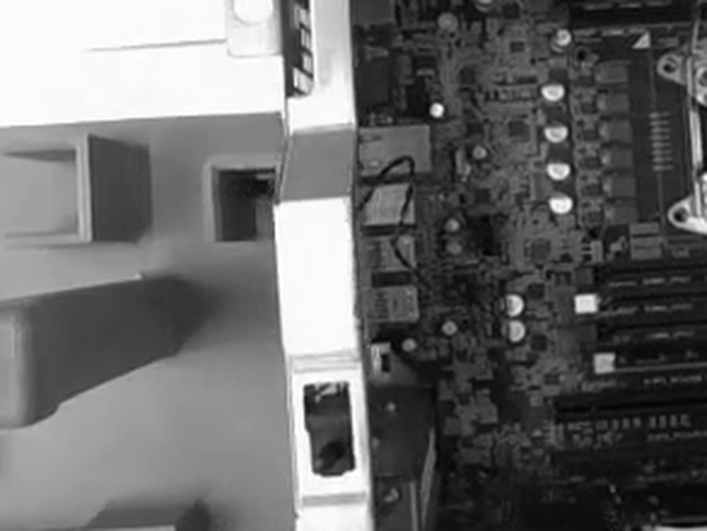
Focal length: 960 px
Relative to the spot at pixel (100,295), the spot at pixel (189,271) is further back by 0.071 meters.
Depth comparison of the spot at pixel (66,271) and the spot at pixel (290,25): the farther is the spot at pixel (66,271).
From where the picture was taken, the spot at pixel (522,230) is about 0.352 meters away.
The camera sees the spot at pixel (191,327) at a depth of 0.383 meters.
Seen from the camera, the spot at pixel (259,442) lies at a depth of 0.382 meters.
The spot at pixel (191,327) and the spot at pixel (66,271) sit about 0.053 meters from each other.
